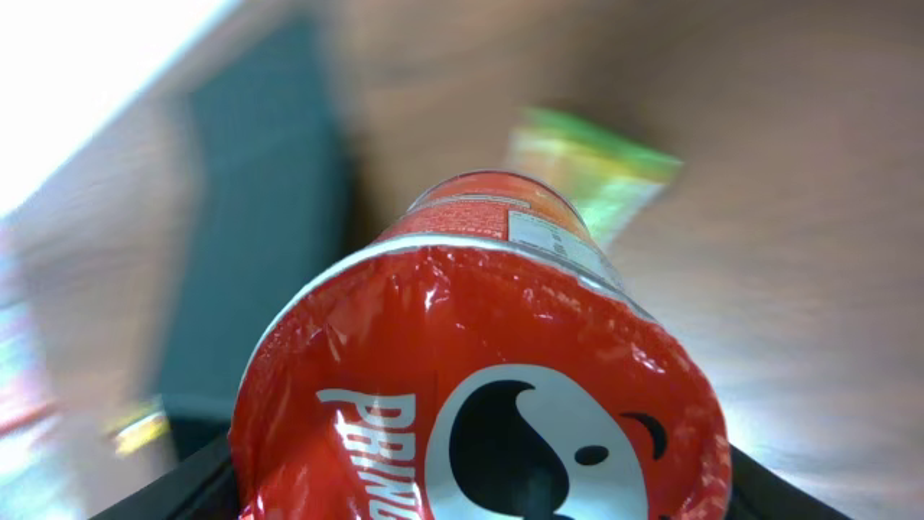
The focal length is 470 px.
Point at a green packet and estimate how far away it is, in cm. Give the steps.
Location: (608, 172)
Edge pixels: (531, 108), (643, 206)
Size in the image = √((643 − 531)² + (206 − 108)²) = 149 px
True size ≈ 6.8 cm
Depth = focal length × true size ÷ size in the image = 470 × 6.8 ÷ 149 = 21.4 cm
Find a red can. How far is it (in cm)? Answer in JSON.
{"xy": [469, 389], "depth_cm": 5.9}
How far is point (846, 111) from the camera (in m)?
0.16
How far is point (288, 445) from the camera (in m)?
0.06
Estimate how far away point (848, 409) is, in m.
0.17
